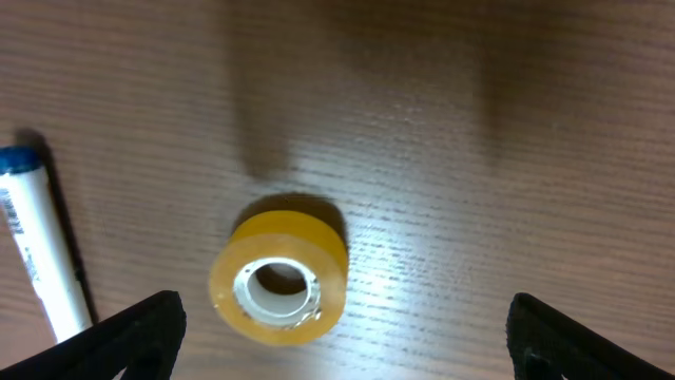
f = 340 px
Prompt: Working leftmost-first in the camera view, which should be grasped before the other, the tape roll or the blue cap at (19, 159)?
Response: The blue cap.

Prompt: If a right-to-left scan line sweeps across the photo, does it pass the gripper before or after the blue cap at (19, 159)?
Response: Before.

